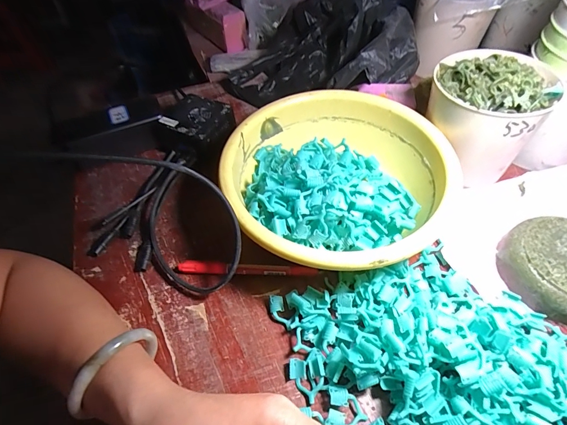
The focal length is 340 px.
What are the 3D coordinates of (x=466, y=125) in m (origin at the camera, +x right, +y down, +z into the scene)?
(0.181, -0.087, 0.342)

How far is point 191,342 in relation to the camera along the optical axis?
0.310 m

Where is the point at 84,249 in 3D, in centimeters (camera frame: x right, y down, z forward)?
(-22.5, 4.2, 37.4)

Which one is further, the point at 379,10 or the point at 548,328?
the point at 379,10

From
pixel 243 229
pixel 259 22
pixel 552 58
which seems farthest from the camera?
pixel 259 22

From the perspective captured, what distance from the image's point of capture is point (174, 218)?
40.0 cm

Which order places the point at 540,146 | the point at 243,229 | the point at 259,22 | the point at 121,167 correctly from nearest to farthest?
the point at 243,229
the point at 540,146
the point at 121,167
the point at 259,22

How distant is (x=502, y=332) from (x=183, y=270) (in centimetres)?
28.9

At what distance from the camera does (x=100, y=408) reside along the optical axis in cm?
22.2

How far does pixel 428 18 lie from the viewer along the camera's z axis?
1.580 feet

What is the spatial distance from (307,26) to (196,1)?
25.8 cm

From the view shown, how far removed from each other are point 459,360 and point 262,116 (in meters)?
0.298

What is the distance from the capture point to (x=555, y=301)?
30.0 cm

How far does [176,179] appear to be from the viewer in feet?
1.381

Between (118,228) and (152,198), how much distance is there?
0.174 feet

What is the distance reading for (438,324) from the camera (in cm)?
27.9

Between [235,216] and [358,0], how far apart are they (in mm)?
370

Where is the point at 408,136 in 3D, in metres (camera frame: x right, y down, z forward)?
(0.139, -0.084, 0.381)

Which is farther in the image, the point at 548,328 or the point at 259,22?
the point at 259,22

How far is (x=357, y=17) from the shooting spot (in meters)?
0.469

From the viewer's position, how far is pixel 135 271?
0.356 m

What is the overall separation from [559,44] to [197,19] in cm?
62.9

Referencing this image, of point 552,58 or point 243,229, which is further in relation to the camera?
point 552,58
